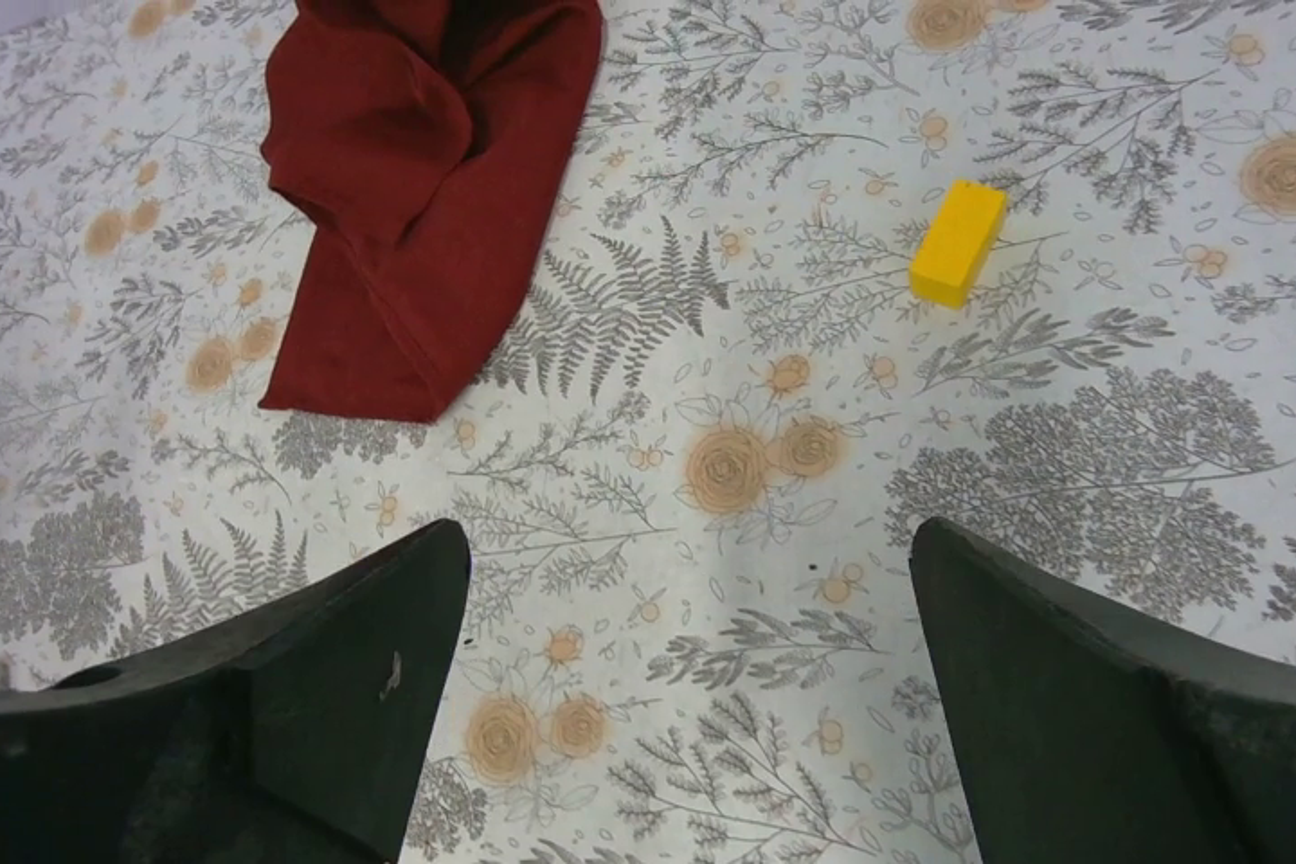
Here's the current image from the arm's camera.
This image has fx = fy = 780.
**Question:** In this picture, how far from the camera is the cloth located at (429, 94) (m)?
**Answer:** around 0.458 m

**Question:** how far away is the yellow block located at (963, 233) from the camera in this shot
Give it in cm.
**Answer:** around 34.7 cm

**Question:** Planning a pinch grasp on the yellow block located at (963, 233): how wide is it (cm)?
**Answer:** around 2.7 cm

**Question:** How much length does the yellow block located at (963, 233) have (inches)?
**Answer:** around 2.2 in

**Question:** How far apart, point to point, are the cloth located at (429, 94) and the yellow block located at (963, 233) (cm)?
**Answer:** around 32.0 cm

